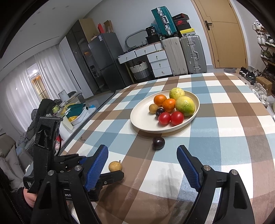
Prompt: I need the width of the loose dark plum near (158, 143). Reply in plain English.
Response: About 2.6 cm across.

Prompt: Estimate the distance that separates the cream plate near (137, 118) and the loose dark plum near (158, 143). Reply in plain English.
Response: About 12.9 cm.

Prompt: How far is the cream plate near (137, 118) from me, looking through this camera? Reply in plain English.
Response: About 31.4 cm from the camera.

